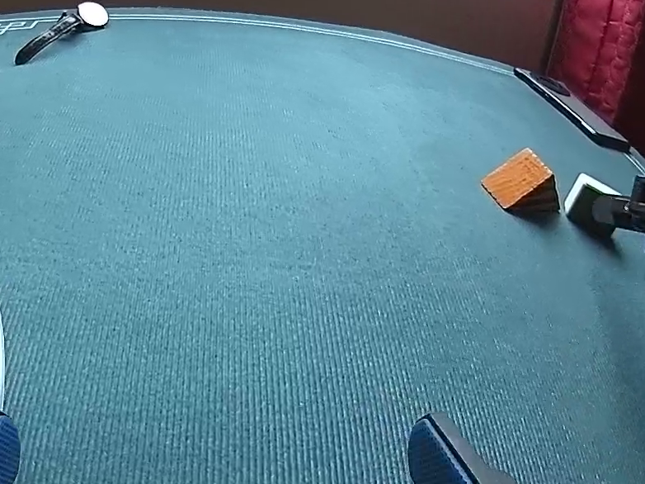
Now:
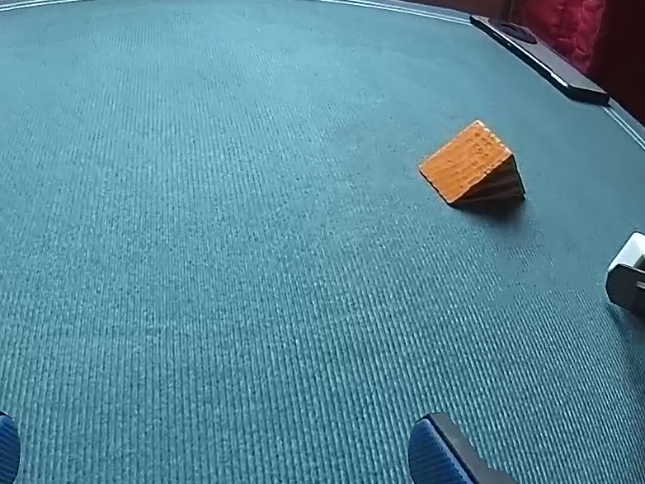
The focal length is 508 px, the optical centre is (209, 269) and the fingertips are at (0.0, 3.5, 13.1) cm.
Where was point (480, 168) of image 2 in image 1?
[528, 183]
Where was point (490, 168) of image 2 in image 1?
[536, 184]
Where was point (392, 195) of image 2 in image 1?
[462, 199]
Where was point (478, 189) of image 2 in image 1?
[526, 199]
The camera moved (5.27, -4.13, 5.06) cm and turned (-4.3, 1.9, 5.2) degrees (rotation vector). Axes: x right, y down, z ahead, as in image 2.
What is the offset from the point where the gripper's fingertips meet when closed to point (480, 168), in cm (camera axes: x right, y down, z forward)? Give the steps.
Match in image 1: (528, 183)
Lens distortion: too large to triangulate
Depth by eye ~ 21.9 cm
Right of the camera ~ 13.2 cm
Down from the camera ~ -4.9 cm
Offset = (right, down, depth) - fingertips = (13.2, -4.9, 21.9) - (0.0, 3.5, 13.1) = (13.2, -8.4, 8.8) cm
Would closing now pinch that exact spot? no
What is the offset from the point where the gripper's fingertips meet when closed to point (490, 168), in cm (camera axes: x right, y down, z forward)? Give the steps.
Match in image 1: (536, 184)
Lens distortion: too large to triangulate
Depth by eye ~ 21.5 cm
Right of the camera ~ 13.6 cm
Down from the camera ~ -4.9 cm
Offset = (right, down, depth) - fingertips = (13.6, -4.9, 21.5) - (0.0, 3.5, 13.1) = (13.6, -8.4, 8.4) cm
Would closing now pinch that exact spot? no
